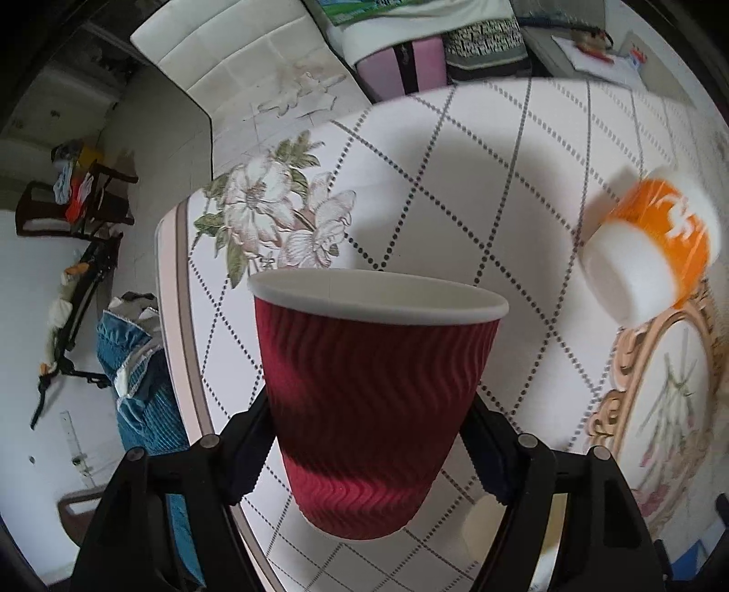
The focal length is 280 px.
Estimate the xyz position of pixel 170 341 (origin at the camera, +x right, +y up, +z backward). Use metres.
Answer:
(-0.192, -0.031, -0.225)

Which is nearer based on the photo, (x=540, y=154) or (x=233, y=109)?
(x=540, y=154)

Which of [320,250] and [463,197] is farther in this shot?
[320,250]

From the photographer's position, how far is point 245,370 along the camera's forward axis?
7.95 inches

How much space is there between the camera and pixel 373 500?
0.08 meters

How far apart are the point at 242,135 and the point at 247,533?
2.619ft

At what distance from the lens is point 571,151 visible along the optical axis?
14.3cm

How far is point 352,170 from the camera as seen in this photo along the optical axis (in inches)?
7.18

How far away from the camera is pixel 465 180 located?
0.538 feet

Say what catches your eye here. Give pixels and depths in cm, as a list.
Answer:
- dark red ribbed paper cup (374, 401): 6.6 cm

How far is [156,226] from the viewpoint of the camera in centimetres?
122.3

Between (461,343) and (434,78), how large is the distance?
795mm

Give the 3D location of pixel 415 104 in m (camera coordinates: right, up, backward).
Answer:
(0.038, 0.159, -0.171)

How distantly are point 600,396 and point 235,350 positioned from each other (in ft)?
0.92

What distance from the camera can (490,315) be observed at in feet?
0.23

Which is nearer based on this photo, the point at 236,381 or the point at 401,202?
the point at 401,202

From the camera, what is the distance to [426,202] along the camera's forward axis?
0.559 ft

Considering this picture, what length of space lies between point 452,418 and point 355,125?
20.7cm
